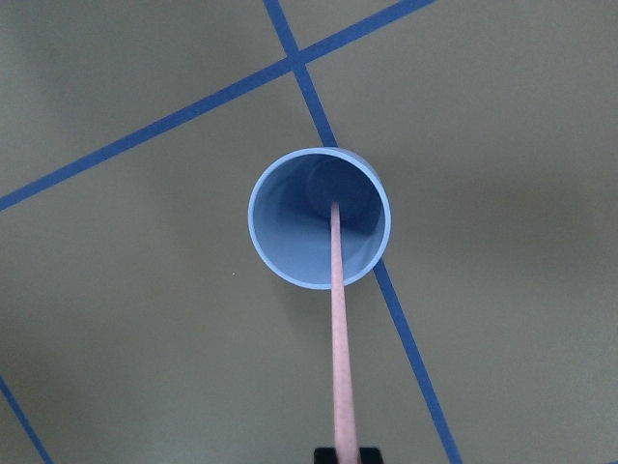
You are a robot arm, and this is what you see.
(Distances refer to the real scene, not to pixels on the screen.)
The estimated distance from point 581,327 to point 598,211 is 0.091 meters.
Point 598,211 lies at roughly 0.318 meters from the camera.
Point 425,59 lies at roughly 0.311 meters from the camera.
